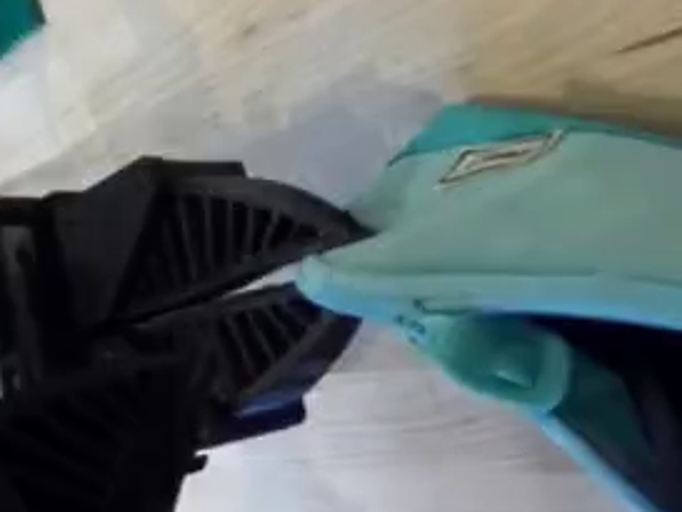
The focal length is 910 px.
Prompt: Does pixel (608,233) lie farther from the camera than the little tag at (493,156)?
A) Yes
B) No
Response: B)

